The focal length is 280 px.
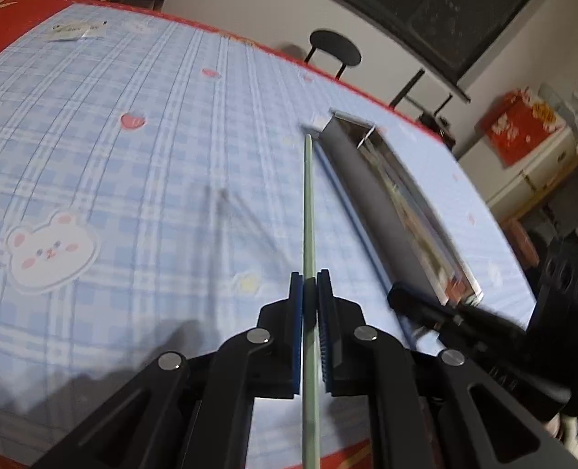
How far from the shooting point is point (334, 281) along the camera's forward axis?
228 millimetres

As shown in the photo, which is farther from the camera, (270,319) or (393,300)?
(393,300)

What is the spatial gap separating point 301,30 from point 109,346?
1359 mm

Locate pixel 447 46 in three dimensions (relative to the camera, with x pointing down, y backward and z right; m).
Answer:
(-1.186, -1.285, 1.002)

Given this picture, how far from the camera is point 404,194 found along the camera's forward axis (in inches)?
13.31

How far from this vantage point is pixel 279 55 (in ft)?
1.61

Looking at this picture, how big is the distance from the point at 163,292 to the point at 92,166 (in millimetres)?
111

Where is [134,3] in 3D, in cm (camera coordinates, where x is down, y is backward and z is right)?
(-77.2, -60.6, -55.9)

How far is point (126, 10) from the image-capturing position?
1.053 ft

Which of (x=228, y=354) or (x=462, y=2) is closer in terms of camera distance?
(x=228, y=354)

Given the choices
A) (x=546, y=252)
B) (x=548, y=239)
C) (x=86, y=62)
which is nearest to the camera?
(x=86, y=62)

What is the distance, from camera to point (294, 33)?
1049 millimetres

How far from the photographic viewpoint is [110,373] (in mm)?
112

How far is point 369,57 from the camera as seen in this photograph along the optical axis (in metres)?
1.21

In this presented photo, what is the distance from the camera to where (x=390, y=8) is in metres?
1.06

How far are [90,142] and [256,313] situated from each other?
18.5cm

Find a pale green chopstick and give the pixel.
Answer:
(308, 202)

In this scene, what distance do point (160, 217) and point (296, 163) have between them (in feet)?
0.54
